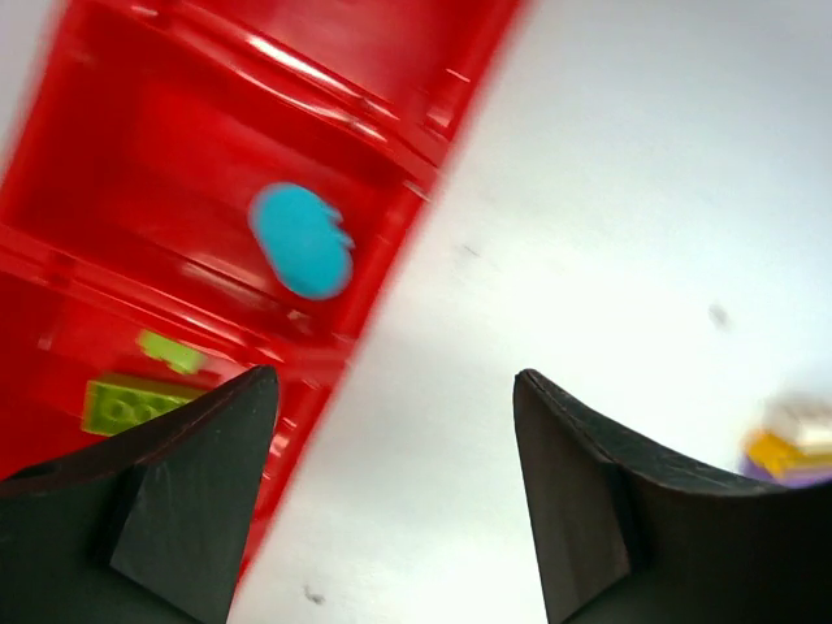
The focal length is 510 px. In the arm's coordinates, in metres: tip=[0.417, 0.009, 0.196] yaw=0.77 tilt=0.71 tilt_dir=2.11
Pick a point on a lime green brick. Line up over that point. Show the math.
Lime green brick: pixel (122, 402)
Going straight down, the gripper lands at: (355, 303)
Offset right in the image ≈ -0.133 m
Offset up in the image ≈ -0.057 m
Image right, in the arm's axes = (cos(yaw), sin(yaw)) = (cos(0.77), sin(0.77)) = (0.718, 0.696)
Image up, in the arm's axes = (-sin(yaw), cos(yaw)) = (-0.696, 0.718)
Move = offset right · image right + offset up · image up = -0.133 · (0.718, 0.696) + (-0.057) · (-0.696, 0.718) = (-0.056, -0.133) m
Target = tip + move = (0.417, 0.009) + (-0.056, -0.133) = (0.361, -0.124) m
Distance to move = √((-0.056)² + (-0.133)²) = 0.144 m
Already lined up (within 0.02 m)? 0.144 ≥ 0.02, so no
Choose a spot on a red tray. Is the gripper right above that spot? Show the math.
Red tray: pixel (174, 107)
Going straight down, the gripper lands at: (355, 303)
Offset right in the image ≈ -0.096 m
Offset up in the image ≈ 0.107 m
Image right, in the arm's axes = (cos(yaw), sin(yaw)) = (cos(0.77), sin(0.77)) = (0.718, 0.696)
Image up, in the arm's axes = (-sin(yaw), cos(yaw)) = (-0.696, 0.718)
Move = offset right · image right + offset up · image up = -0.096 · (0.718, 0.696) + 0.107 · (-0.696, 0.718) = (-0.143, 0.010) m
Target = tip + move = (0.417, 0.009) + (-0.143, 0.010) = (0.274, 0.019) m
Distance to move = √((-0.143)² + 0.010²) = 0.143 m
Lined up (within 0.02 m)? 0.143 ≥ 0.02, so no
